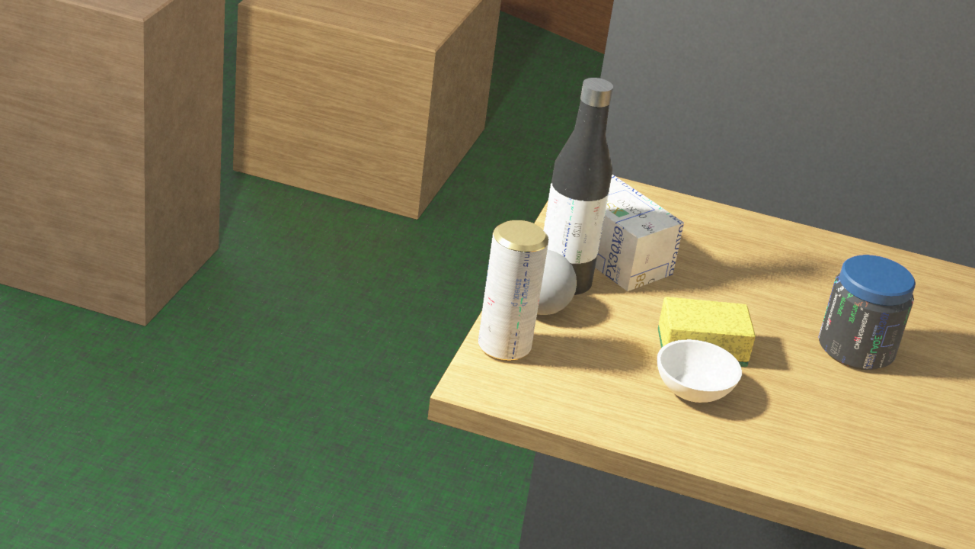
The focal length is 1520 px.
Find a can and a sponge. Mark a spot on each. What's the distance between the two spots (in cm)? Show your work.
Can: at (513, 290), depth ≈ 143.8 cm
Sponge: at (708, 325), depth ≈ 151.0 cm
Gap across the image ≈ 19.9 cm
Depth gap = 151.0 − 143.8 = 7.2 cm
Total distance = √(gap across the image² + depth gap²) = √(19.9² + 7.2²) = 21.2 cm
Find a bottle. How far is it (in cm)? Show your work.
Pixel: (582, 185)
Edge pixels: (567, 259), (599, 79)
Apparent size = √((599 − 567)² + (259 − 79)²) = 183 px
Real size ≈ 19.3 cm
Distance = focal length × real size ÷ apparent size = 1520 × 19.3 ÷ 183 = 160.3 cm
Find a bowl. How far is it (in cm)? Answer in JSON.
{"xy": [698, 370], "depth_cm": 150.2}
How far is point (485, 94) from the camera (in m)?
3.856
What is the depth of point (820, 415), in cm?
147.3
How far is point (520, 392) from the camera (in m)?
1.449
